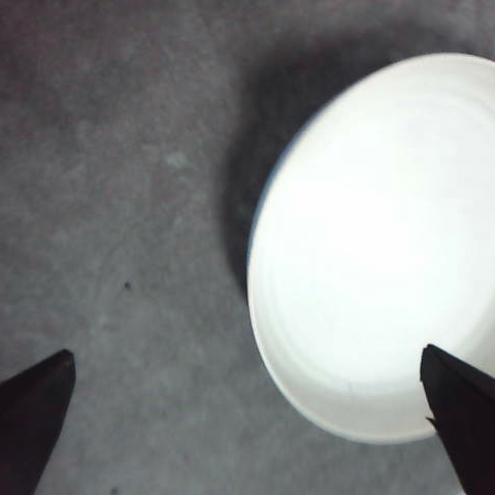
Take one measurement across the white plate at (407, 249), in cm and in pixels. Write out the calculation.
Real size: about 20.1 cm
Edges: (409, 60), (409, 441)
Size in pixels = 441 - 60 = 381 px
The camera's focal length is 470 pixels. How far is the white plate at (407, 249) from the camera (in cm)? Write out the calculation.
Depth = focal length * real size / size in pixels = 470 * 20.1 / 381 = 24.8 cm
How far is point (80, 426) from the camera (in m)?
0.25
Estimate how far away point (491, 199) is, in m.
0.27
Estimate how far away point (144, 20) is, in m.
0.21
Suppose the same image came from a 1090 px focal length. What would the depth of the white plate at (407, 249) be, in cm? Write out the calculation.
Depth = focal length * real size / size in pixels = 1090 * 20.1 / 381 = 57.5 cm
